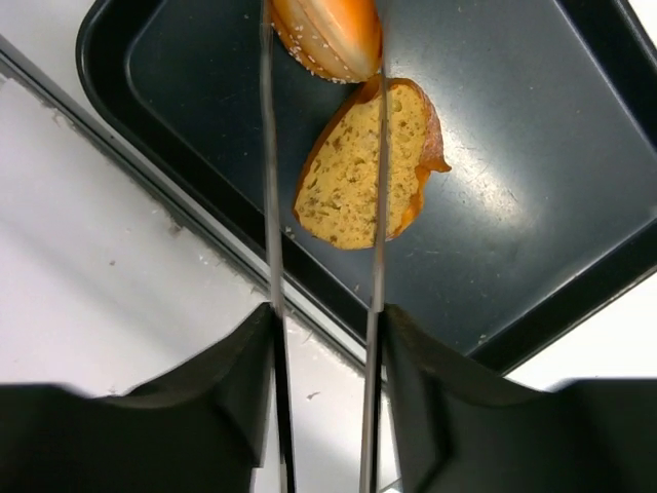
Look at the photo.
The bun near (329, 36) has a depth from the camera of 7 inches.
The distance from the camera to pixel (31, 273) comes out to 11 inches.
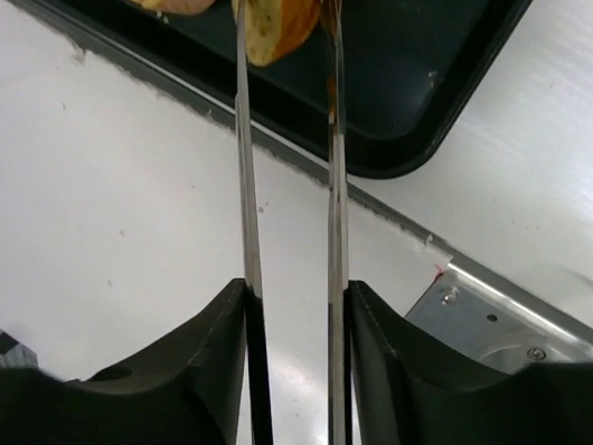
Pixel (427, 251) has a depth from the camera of 11 inches.
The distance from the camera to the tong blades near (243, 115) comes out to 10 inches.
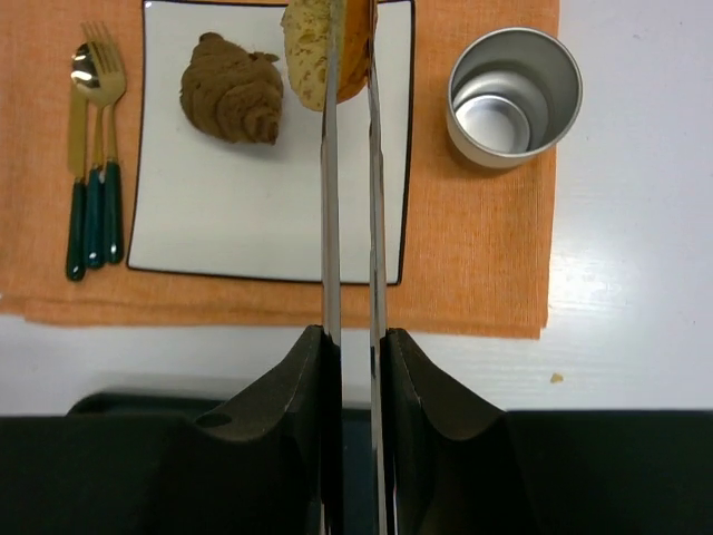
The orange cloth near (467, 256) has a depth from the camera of 13 inches.
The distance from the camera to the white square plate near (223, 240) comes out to 13 inches.
